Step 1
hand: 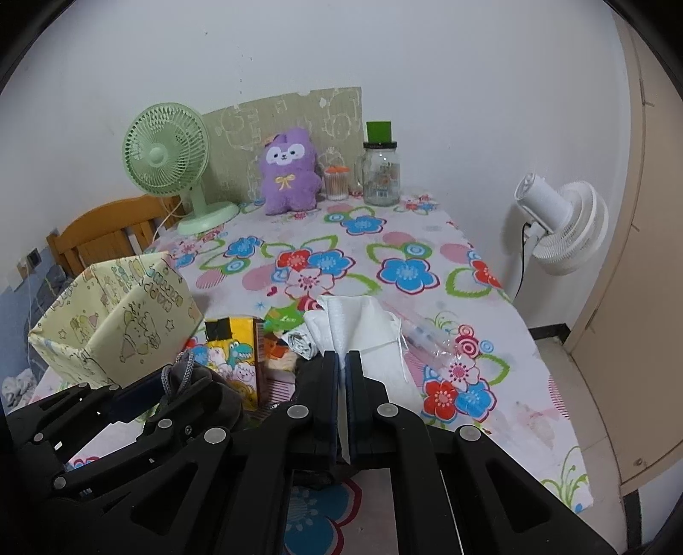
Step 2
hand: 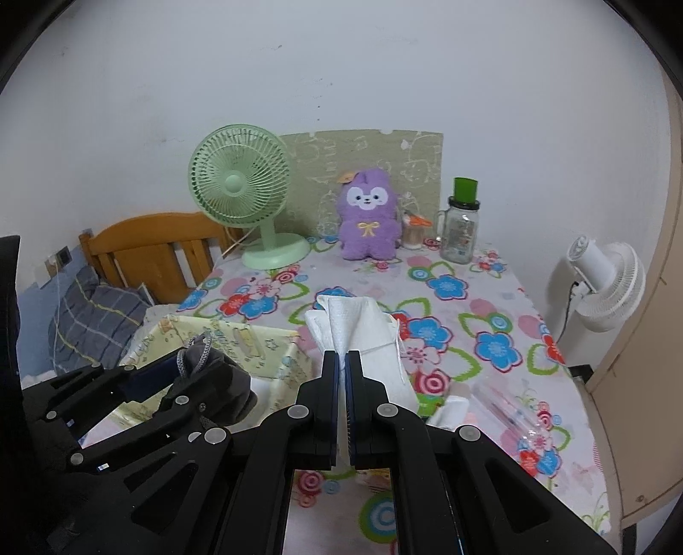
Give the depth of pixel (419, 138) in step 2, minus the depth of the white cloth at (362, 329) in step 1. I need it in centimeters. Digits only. 39.2
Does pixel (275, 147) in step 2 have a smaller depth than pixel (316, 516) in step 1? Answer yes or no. No.
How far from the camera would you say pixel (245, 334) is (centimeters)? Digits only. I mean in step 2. 27.2
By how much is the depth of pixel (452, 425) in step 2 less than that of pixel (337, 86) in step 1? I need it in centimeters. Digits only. 27.3
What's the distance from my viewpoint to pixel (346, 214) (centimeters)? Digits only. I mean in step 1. 52.1
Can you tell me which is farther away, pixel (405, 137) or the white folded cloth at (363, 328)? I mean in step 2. pixel (405, 137)
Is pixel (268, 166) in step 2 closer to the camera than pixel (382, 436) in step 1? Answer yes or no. No.
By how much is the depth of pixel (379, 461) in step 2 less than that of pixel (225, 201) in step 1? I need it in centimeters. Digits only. 61.6
